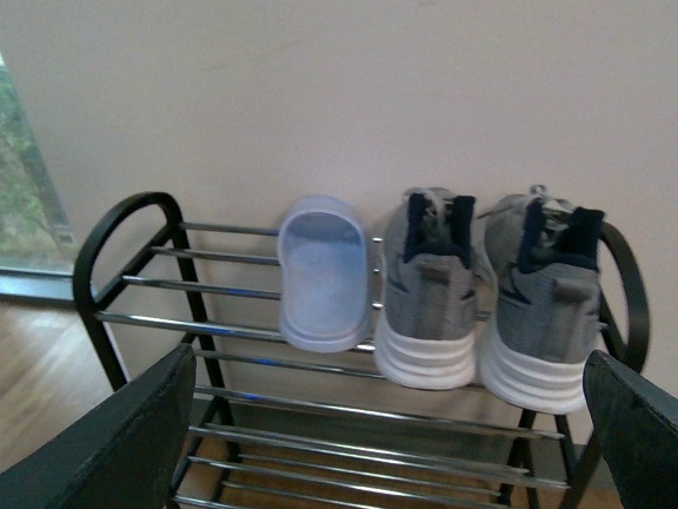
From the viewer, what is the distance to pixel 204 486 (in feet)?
2.89

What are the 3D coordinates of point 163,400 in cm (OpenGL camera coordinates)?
(-3.1, -2.6, -8.4)

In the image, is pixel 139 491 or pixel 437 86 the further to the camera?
pixel 437 86

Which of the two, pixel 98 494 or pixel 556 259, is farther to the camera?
pixel 556 259

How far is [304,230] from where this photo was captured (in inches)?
20.82

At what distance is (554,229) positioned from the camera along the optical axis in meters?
0.34

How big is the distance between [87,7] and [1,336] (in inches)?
44.07

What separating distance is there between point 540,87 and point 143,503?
499 millimetres

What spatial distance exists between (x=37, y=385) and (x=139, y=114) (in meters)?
0.88

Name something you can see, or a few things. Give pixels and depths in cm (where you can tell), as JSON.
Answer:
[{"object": "rack", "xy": [118, 232]}, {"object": "sandal", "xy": [325, 271], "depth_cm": 50.0}]

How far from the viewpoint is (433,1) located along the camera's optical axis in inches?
17.55

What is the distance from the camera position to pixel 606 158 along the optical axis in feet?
1.60

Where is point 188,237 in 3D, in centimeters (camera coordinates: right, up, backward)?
(-20.0, 2.3, -63.0)

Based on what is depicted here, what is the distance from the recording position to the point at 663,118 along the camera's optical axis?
459mm

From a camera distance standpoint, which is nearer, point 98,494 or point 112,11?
point 98,494

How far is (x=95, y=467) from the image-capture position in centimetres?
6.7

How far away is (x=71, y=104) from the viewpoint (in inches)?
22.64

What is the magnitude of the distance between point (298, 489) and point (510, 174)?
2.209 ft
